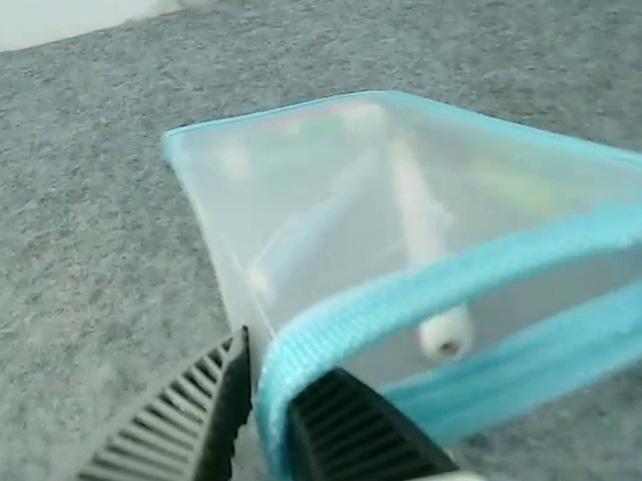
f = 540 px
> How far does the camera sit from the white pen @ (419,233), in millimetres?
It's 211 millimetres away.
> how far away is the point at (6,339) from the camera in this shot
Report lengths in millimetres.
Depth: 210 millimetres.
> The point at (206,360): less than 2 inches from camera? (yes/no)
no
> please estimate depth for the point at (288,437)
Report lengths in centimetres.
Depth: 10.2 centimetres.
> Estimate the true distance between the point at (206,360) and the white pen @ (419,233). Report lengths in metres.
0.121 metres or so.
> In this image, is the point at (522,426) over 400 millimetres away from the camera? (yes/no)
no
